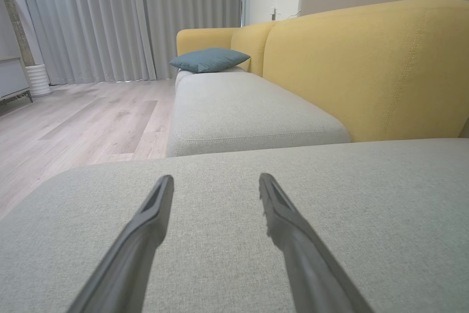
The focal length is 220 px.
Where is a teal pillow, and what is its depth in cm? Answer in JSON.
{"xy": [214, 59], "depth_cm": 158.9}
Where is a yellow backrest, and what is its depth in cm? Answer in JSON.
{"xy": [388, 62], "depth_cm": 55.7}
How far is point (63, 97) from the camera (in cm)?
261.9
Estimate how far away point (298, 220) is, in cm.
7.6
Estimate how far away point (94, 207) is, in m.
0.310
